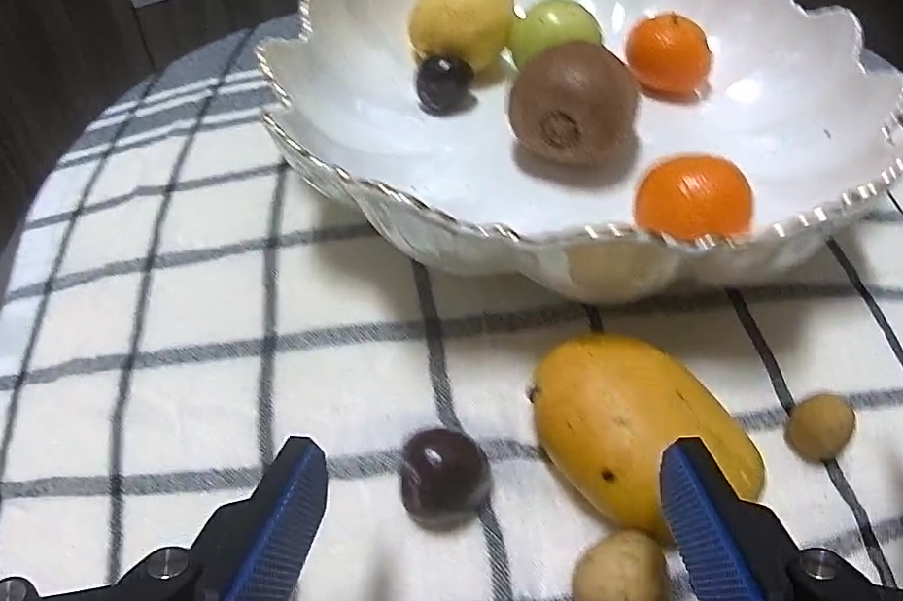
Query: Between the kiwi seen at <573, 98> and the mango seen at <609, 401>, which is further from where the shot was taken?
Result: kiwi
Query: Quick one: depth of the white scalloped bowl, in centimetres? Leave out the unit.
Result: 26.7
Query: gripper aperture needed for the kiwi seen at <573, 98>, in centimetres? Leave out the unit.
Result: 5.2
